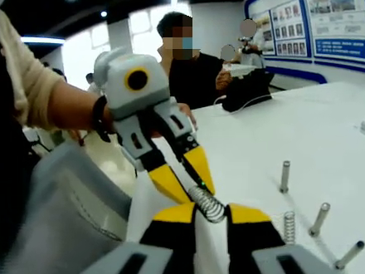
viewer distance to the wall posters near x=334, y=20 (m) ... 1.211
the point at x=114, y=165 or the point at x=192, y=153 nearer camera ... point at x=192, y=153
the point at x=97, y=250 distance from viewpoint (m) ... 0.221
